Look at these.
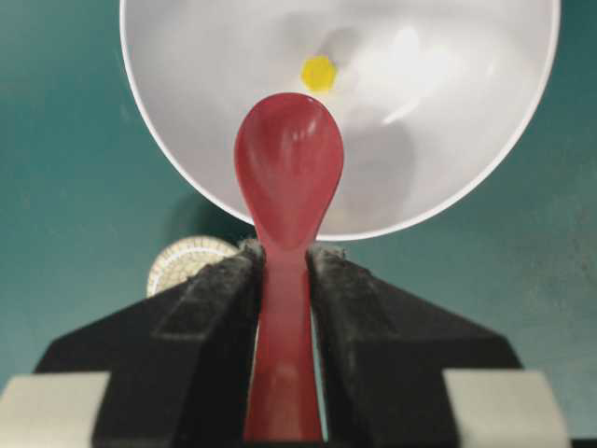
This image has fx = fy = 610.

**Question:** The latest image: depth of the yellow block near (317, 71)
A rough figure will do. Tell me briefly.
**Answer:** Looks like 0.25 m.

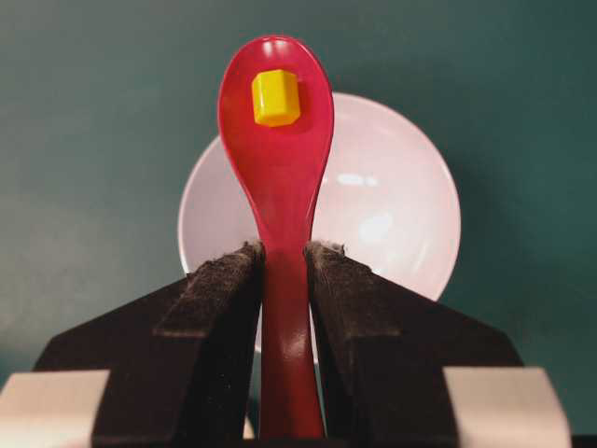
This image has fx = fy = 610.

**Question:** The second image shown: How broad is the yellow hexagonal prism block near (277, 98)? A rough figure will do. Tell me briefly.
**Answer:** Just about 0.01 m.

